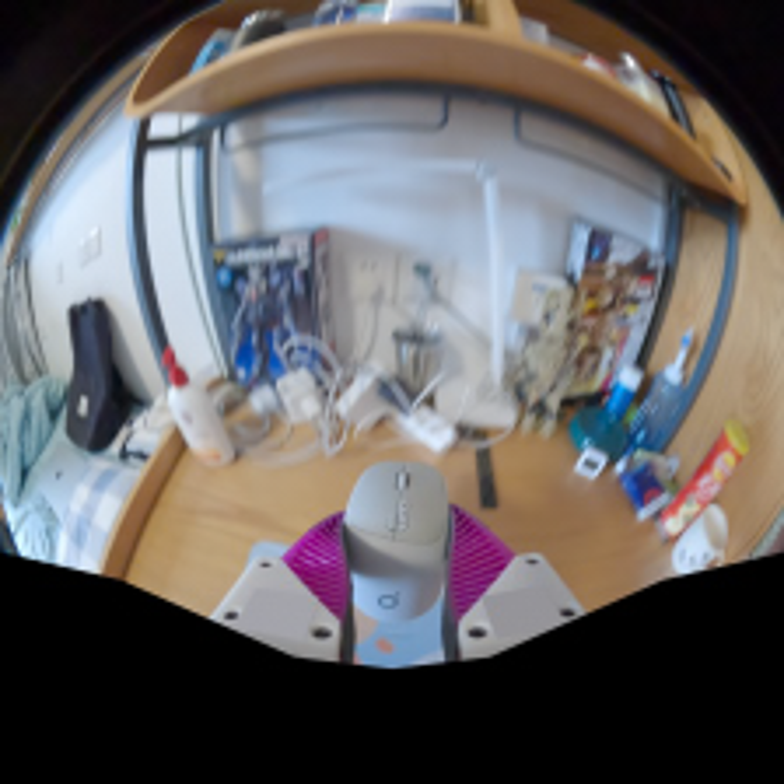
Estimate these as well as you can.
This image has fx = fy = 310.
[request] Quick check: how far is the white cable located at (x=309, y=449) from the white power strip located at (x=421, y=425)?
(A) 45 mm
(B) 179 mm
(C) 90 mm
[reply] B
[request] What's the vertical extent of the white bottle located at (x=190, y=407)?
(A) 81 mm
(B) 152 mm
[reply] B
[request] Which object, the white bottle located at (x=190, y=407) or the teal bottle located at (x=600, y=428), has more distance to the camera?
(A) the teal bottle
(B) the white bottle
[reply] A
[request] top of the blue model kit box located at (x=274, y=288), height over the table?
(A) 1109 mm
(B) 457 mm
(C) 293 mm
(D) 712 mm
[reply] C
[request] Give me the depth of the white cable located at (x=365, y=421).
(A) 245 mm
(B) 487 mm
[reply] B
